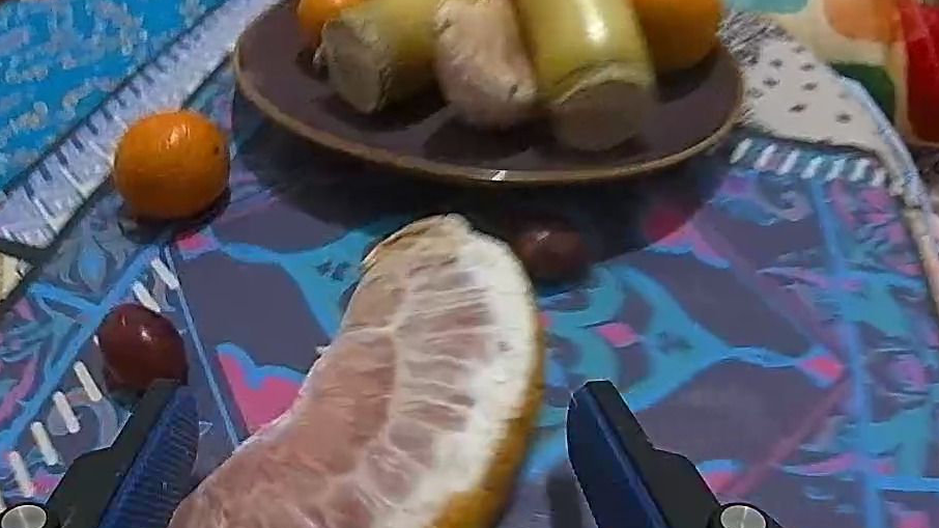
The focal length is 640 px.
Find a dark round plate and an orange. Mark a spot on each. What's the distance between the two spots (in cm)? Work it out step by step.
Dark round plate: at (423, 139), depth ≈ 20.5 cm
Orange: at (169, 158), depth ≈ 18.0 cm
Offset across the image ≈ 7.6 cm
Depth offset = 20.5 − 18.0 = 2.5 cm
Distance = √(offset across the image² + depth offset²) = √(7.6² + 2.5²) = 8.0 cm
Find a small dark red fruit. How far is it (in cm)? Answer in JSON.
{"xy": [140, 344], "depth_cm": 14.0}
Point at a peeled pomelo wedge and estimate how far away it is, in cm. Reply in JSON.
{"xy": [347, 513], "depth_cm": 10.5}
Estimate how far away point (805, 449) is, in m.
0.122
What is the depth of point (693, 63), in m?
0.218
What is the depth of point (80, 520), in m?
0.073
